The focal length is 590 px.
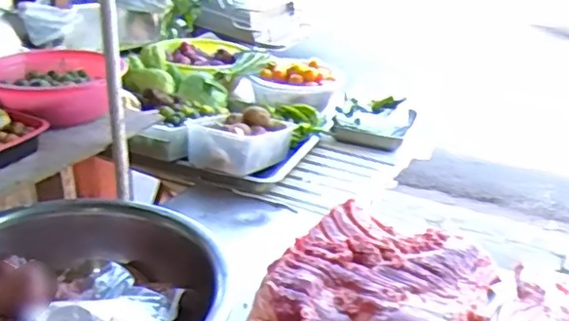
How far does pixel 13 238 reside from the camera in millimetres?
769

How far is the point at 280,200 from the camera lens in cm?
112.7

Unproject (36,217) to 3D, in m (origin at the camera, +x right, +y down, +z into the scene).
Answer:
(-0.324, 0.075, 0.779)

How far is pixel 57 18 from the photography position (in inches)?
55.25

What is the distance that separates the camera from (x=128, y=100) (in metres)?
1.208

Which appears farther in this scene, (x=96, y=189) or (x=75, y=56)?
(x=96, y=189)

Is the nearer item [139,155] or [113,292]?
[113,292]

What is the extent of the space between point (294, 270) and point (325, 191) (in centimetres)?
38.3

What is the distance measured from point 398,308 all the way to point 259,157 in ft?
1.579

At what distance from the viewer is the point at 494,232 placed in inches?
100.44

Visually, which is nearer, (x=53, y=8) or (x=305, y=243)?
(x=305, y=243)

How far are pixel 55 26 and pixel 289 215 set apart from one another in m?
0.747

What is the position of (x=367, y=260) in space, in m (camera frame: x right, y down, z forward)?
(0.123, 0.147, 0.853)

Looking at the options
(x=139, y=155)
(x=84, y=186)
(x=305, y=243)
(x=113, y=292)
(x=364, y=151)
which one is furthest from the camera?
(x=84, y=186)

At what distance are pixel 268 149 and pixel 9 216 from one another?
52.4 centimetres

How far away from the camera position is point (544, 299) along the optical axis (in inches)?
31.38

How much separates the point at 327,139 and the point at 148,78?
1.417 feet

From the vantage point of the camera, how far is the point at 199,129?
3.713ft

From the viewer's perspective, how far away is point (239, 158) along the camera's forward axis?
1.108 meters

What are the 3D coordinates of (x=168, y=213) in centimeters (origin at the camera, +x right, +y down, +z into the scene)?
(-16.0, 7.3, 81.4)

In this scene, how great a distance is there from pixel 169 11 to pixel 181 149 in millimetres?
612

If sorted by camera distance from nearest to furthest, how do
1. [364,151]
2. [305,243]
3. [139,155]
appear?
[305,243] < [139,155] < [364,151]

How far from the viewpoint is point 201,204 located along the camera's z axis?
1.104 meters
